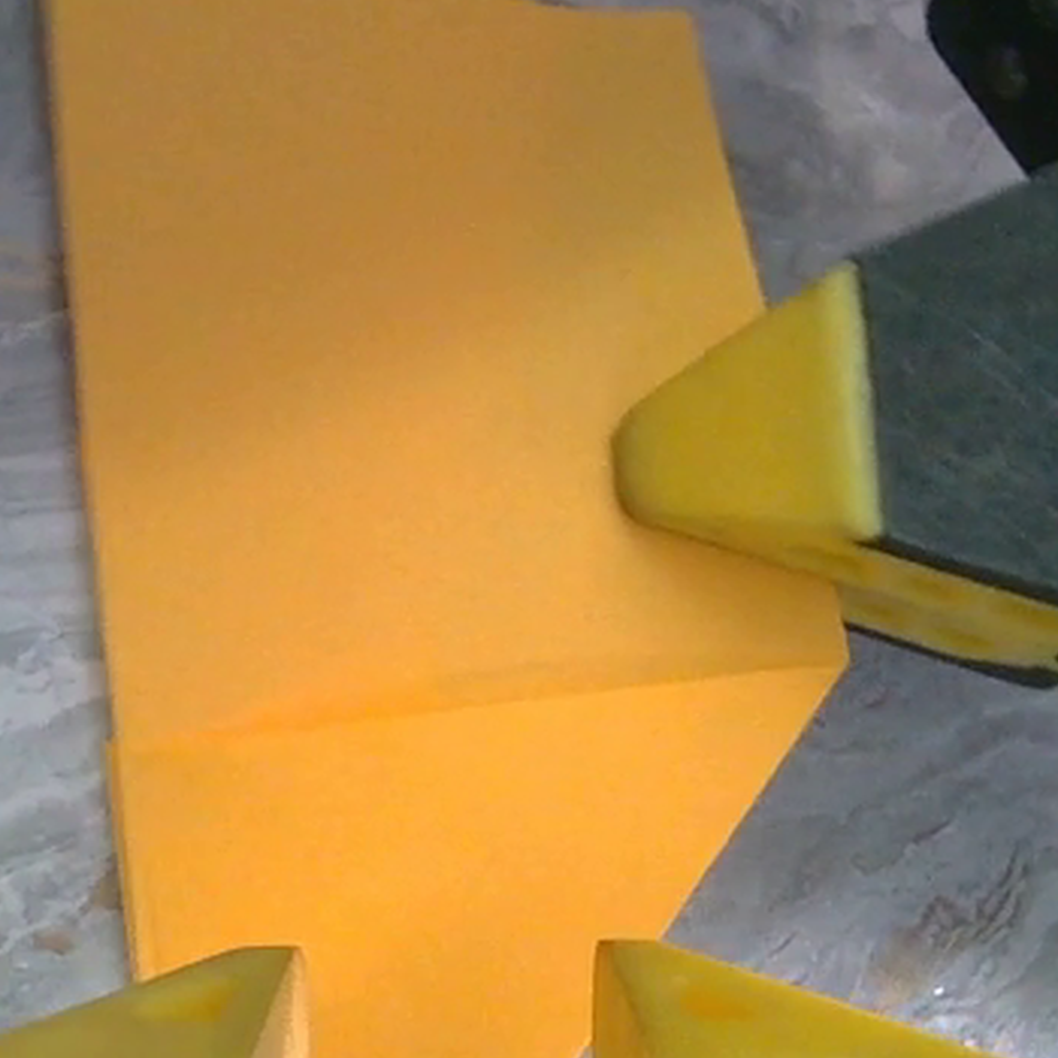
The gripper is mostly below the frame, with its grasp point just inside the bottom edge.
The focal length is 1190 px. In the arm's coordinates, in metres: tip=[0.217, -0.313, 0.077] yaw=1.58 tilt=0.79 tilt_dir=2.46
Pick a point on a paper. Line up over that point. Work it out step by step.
Paper: at (451, 720)
Spot straight below the gripper: (173, 909)
Gap right in the picture ≈ 0.033 m
Gap up in the picture ≈ 0.023 m
Picture right, in the arm's axes = (cos(yaw), sin(yaw)) = (cos(1.58), sin(1.58)) = (-0.009, 1.000)
Picture up, in the arm's axes = (-sin(yaw), cos(yaw)) = (-1.000, -0.009)
Move = gap right × picture right + gap up × picture up = 0.033 × (-0.009, 1.000) + 0.023 × (-1.000, -0.009) = (-0.023, 0.033) m
New position = tip + move = (0.217, -0.313) + (-0.023, 0.033) = (0.194, -0.280) m
Length of the move = √((-0.023)² + 0.033²) = 0.040 m
Lined up before the move (within 0.02 m)? 0.040 ≥ 0.02, so no
